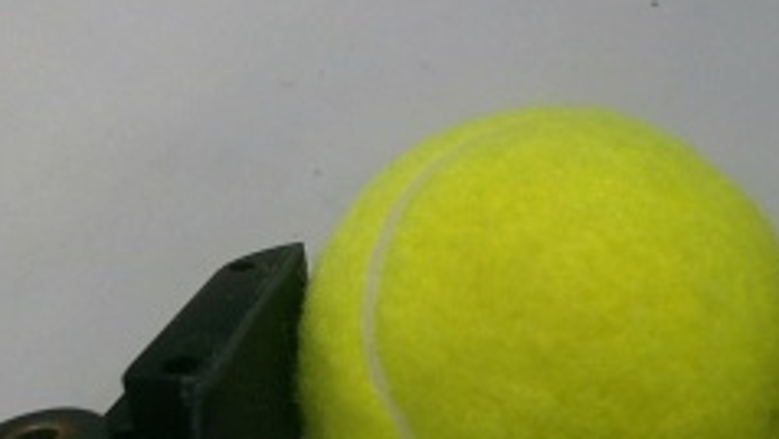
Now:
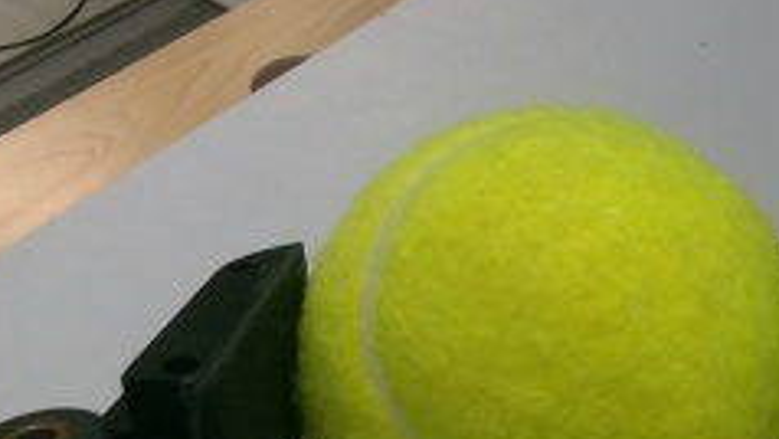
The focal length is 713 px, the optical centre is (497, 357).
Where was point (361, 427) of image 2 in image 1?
moved
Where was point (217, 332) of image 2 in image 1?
on the gripper
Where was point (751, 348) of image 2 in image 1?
moved
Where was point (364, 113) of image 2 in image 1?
out of view
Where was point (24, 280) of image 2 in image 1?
out of view
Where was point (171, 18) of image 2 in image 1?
out of view
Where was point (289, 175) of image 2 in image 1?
out of view
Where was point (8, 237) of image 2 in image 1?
out of view
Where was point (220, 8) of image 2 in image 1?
out of view
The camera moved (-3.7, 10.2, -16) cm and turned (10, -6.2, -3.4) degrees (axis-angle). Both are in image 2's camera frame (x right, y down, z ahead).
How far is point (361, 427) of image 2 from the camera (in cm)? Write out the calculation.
In image 1: it moved, so can't triangulate
Depth ≈ 9.0 cm
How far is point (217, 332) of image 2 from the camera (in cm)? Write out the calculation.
In image 1: it moves with the camera, so can't triangulate
Depth ≈ 8.4 cm
